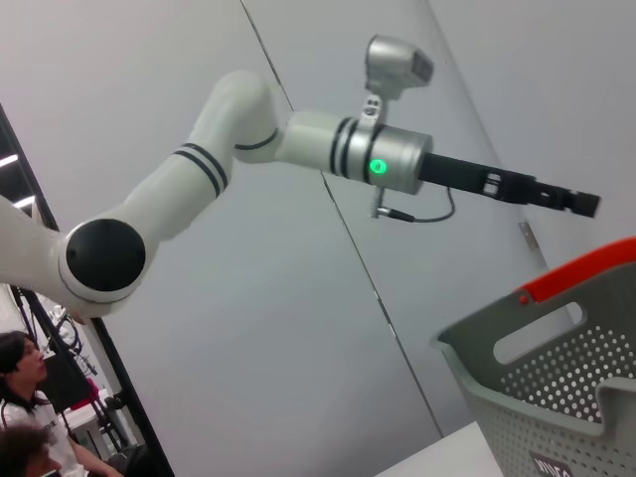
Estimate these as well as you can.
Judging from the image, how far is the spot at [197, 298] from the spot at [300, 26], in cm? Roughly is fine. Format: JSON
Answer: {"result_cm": 47}
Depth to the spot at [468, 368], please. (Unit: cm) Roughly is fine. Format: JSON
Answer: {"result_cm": 61}
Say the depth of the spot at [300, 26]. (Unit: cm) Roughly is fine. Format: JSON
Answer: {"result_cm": 96}
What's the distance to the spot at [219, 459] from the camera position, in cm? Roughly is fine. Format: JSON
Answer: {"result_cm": 97}
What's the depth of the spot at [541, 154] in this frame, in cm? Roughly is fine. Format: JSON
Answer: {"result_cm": 85}
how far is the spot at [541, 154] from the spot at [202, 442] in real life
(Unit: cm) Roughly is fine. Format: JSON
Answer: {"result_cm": 68}
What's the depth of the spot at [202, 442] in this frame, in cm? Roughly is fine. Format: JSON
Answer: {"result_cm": 97}
